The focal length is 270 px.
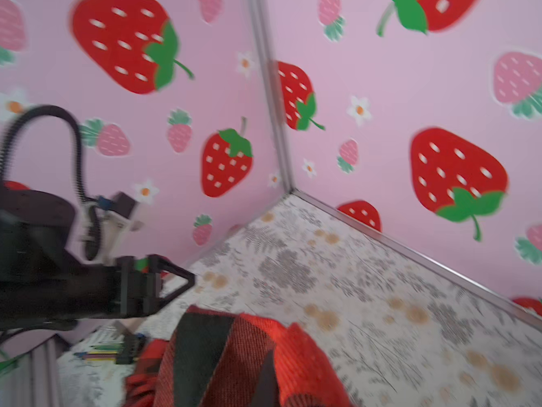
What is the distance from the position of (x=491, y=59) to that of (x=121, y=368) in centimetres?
81.4

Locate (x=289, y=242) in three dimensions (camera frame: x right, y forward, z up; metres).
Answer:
(0.052, 0.732, -0.097)

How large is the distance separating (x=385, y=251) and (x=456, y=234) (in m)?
0.153

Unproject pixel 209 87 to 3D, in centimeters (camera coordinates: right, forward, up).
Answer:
(-14.7, 68.0, 26.2)

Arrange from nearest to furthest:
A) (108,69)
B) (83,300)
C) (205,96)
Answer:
(83,300), (108,69), (205,96)

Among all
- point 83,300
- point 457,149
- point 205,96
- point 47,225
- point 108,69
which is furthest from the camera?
point 205,96

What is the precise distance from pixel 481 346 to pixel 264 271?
0.446 meters

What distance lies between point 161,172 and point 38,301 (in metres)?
0.458

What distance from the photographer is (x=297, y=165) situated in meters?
0.867

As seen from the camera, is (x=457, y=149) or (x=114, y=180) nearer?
(x=457, y=149)

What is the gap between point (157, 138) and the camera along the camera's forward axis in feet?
2.131

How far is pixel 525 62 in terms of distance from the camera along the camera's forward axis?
34.8 centimetres

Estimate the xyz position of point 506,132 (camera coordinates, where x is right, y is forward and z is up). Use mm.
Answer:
(358, 398, 101)

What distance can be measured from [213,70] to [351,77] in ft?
1.071

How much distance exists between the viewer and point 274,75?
0.750 metres

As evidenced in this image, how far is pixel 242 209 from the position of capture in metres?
0.869

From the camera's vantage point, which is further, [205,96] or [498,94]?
[205,96]

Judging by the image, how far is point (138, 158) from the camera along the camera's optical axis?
640mm

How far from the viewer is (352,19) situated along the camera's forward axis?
0.516 metres

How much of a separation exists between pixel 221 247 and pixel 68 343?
0.400 meters

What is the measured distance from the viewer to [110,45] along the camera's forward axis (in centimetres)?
54.5

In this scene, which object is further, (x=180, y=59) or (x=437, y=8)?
(x=180, y=59)

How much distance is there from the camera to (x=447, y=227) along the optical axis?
54.7 cm
